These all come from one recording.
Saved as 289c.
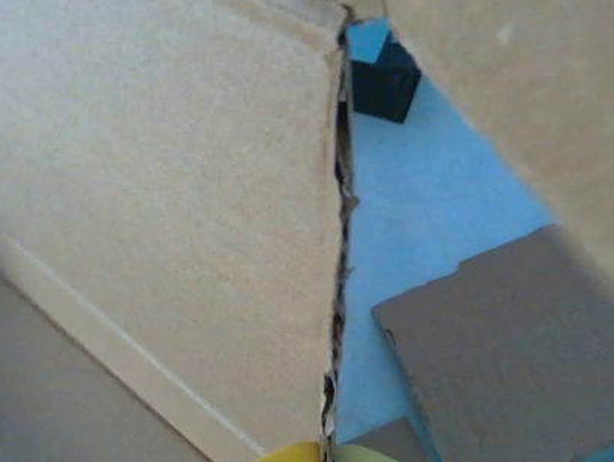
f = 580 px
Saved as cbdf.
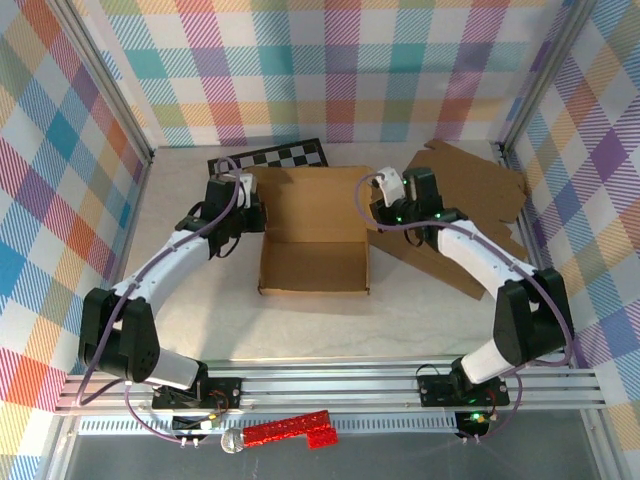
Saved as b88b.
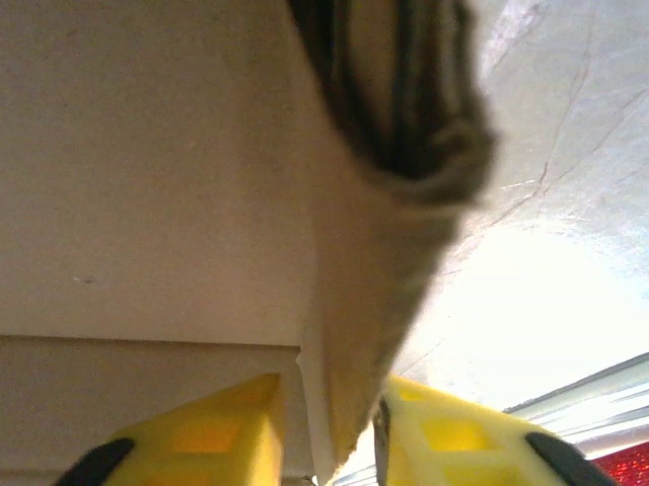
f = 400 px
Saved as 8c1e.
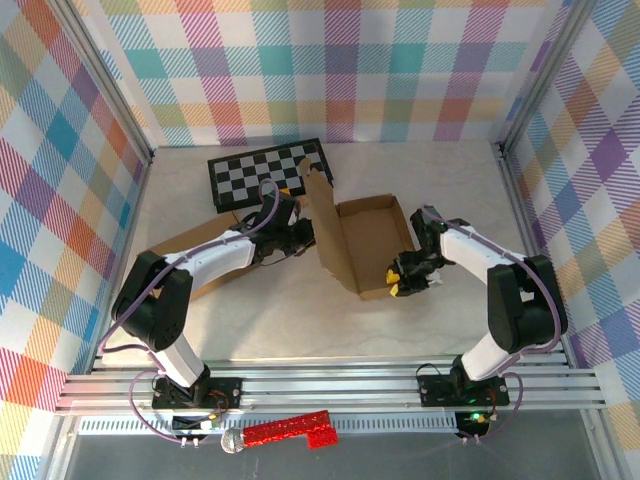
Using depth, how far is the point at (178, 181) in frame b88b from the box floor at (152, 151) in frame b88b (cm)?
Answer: 1.0 cm
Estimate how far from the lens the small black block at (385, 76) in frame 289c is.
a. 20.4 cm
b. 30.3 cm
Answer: b.
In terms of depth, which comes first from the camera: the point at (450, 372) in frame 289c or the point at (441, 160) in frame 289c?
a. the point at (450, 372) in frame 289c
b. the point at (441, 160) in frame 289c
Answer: a.
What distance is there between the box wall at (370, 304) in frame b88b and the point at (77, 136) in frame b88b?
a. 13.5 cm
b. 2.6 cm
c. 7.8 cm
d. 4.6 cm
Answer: c.
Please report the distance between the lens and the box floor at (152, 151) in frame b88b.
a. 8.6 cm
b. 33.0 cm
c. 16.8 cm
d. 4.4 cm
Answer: a.
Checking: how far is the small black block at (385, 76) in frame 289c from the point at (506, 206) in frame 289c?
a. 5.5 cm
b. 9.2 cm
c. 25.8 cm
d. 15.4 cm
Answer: b.
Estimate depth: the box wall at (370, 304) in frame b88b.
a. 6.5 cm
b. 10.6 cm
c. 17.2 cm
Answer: b.
